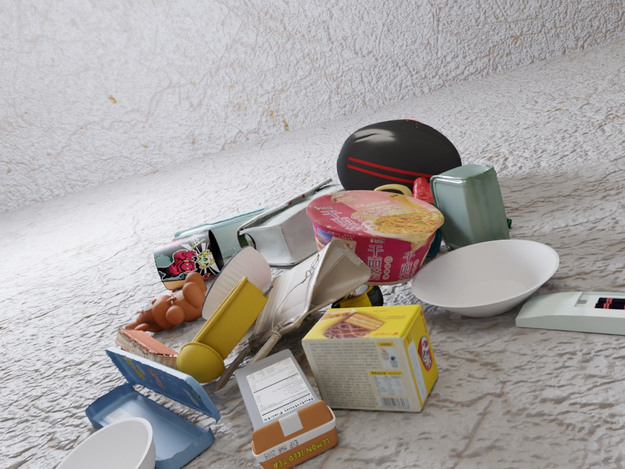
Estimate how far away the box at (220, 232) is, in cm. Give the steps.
Edges: (175, 234), (266, 209)
Real size ≈ 18.2 cm
Size in pixels = √((266 - 175)² + (234 - 209)²) = 94 px
Focal length ≈ 600 px
Depth = focal length × real size / size in pixels = 600 × 18.2 / 94 = 116.2 cm
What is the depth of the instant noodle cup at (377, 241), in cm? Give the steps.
Edges: (306, 214), (442, 214)
Real size ≈ 17.9 cm
Size in pixels = 442 - 306 = 136 px
Depth = focal length × real size / size in pixels = 600 × 17.9 / 136 = 79.0 cm
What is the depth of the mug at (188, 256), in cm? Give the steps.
Edges: (157, 270), (219, 249)
Real size ≈ 11.9 cm
Size in pixels = √((219 - 157)² + (270 - 249)²) = 65 px
Depth = focal length × real size / size in pixels = 600 × 11.9 / 65 = 109.8 cm
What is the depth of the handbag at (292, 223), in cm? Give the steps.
Edges: (239, 243), (343, 189)
Real size ≈ 21.2 cm
Size in pixels = √((343 - 239)² + (243 - 189)²) = 117 px
Depth = focal length × real size / size in pixels = 600 × 21.2 / 117 = 108.7 cm
